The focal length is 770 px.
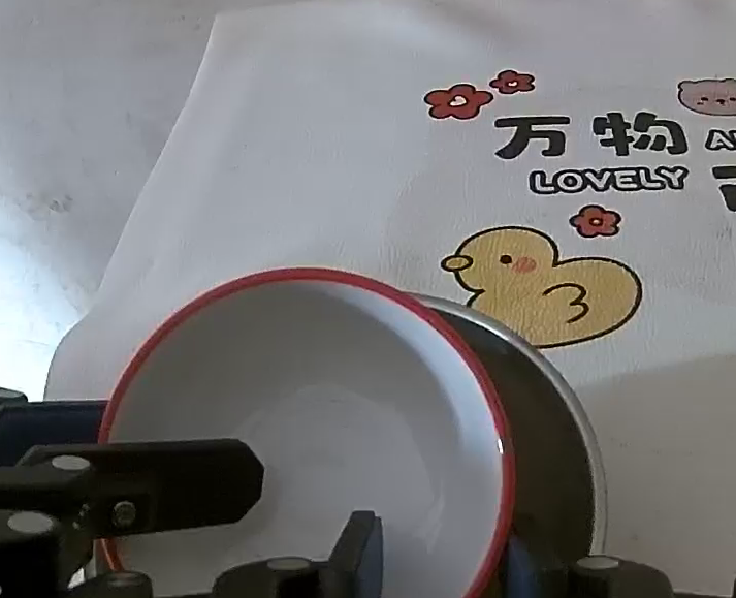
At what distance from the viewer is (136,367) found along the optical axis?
0.501ft

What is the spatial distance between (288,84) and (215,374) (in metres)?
0.277

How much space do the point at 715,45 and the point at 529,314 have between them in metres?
0.217

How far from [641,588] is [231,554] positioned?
0.306ft

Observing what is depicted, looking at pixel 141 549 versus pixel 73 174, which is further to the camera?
pixel 73 174

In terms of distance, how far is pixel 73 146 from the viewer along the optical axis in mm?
585

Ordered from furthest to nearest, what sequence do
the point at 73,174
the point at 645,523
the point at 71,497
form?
the point at 73,174 > the point at 645,523 > the point at 71,497

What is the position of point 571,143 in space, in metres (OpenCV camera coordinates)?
(0.089, -0.070, 0.327)

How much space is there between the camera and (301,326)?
0.158 metres

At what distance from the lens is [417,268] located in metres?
0.290

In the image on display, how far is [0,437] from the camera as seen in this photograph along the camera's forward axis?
0.154 metres

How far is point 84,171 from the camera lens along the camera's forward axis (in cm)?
60.5

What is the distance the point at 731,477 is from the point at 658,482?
0.023 meters

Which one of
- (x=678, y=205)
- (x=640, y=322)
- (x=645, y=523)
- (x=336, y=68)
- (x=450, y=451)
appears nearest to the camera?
(x=450, y=451)

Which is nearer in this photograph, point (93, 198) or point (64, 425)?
point (64, 425)

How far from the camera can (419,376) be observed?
150 millimetres

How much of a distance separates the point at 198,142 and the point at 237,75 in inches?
2.39

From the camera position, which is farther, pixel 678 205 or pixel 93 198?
pixel 93 198

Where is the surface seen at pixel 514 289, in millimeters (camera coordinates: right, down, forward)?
(53, -4, 275)

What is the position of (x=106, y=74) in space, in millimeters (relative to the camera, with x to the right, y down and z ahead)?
(-196, -167, 532)

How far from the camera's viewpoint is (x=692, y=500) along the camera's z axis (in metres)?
0.205

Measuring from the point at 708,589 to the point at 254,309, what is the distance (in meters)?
0.143

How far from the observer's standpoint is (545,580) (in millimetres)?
96
